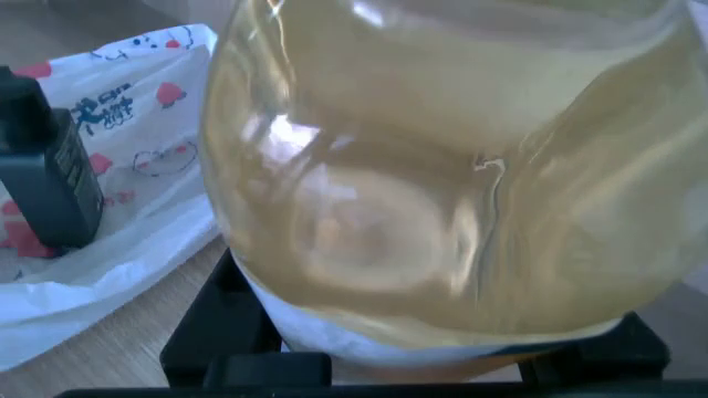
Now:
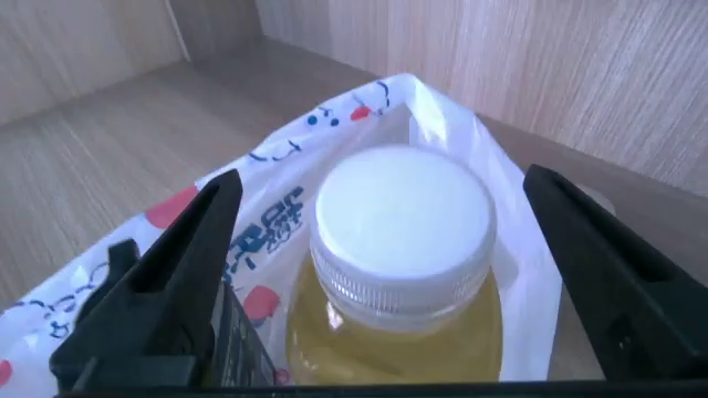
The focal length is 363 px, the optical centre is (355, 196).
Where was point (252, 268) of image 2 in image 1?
[92, 135]
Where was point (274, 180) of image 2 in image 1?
[107, 71]
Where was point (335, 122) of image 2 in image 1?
[154, 46]
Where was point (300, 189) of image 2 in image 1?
[128, 85]
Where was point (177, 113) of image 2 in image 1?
[29, 47]
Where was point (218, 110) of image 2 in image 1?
[73, 50]
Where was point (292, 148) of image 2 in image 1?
[120, 54]
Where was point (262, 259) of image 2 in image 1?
[101, 131]
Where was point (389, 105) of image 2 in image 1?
[193, 43]
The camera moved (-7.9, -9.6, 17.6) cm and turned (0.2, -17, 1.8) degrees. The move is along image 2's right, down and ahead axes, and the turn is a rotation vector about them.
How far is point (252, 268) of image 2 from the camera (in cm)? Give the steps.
Same point in image 1: (92, 135)
Lens distortion: small
Corrected for the turn = (92, 135) rotated by (-0.2, 17, -1.8) degrees = (229, 151)
Parallax in y = 151 - 268 = -117 px
Pixels from centre = 151 - 196 = -45 px
Depth = (focal length * move down - pixels from centre * move ahead) / parallax = (363 * (-9.6) - (-45) * 17.6) / (-117) = (-3484.8 - (-792)) / (-117) = -2692.8 / (-117) = 23.0 cm
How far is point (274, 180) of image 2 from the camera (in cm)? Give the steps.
Same point in image 1: (107, 71)
Lens distortion: small
Corrected for the turn = (107, 71) rotated by (-0.2, 17, -1.8) degrees = (239, 95)
Parallax in y = 95 - 180 = -85 px
Pixels from centre = 95 - 196 = -101 px
Depth = (focal length * move down - pixels from centre * move ahead) / parallax = (363 * (-9.6) - (-101) * 17.6) / (-85) = (-3484.8 - (-1777.6)) / (-85) = -1707.2 / (-85) = 20.1 cm
